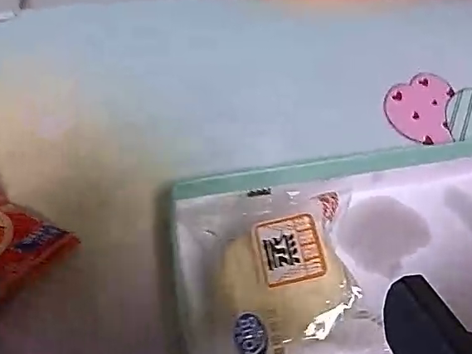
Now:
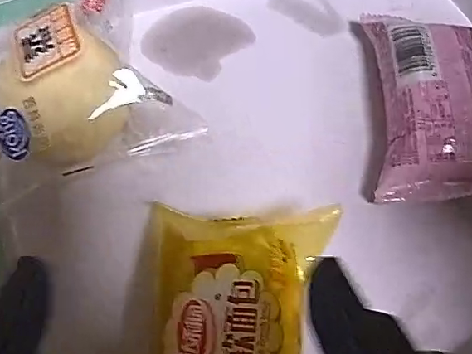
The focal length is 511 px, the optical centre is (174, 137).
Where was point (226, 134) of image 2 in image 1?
hidden
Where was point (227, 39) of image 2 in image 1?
[408, 236]
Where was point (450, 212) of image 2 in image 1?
out of view
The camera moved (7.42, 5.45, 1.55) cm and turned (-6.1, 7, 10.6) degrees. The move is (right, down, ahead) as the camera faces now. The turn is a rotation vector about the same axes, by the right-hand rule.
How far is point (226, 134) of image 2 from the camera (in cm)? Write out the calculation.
Match in image 1: hidden, so can't triangulate
Estimated depth ≈ 22.3 cm
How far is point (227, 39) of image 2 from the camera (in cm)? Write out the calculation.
Match in image 1: (408, 236)
Lens distortion: too large to triangulate
Estimated depth ≈ 25.3 cm
